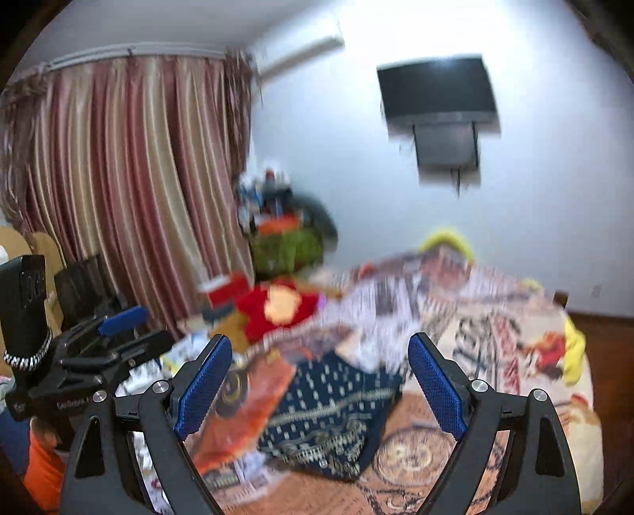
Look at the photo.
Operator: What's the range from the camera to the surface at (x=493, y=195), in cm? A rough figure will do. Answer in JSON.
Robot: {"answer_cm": 117}
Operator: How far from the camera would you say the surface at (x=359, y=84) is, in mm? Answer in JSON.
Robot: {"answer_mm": 1376}
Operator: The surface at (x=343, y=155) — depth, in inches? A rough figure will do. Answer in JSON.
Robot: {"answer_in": 66}
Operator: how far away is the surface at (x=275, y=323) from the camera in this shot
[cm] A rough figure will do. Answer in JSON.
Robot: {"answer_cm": 74}
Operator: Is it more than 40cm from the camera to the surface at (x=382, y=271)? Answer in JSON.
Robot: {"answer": true}
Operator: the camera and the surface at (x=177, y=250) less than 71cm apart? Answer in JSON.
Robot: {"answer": false}
